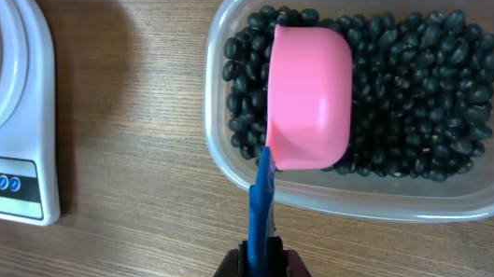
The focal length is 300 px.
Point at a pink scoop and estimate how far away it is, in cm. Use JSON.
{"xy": [310, 79], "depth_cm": 13.4}
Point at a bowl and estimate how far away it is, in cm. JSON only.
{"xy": [362, 200], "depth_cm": 14.8}
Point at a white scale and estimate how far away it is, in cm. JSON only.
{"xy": [13, 187], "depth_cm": 26.8}
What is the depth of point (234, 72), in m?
0.155
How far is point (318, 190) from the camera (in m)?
0.156
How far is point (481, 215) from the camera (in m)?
0.134
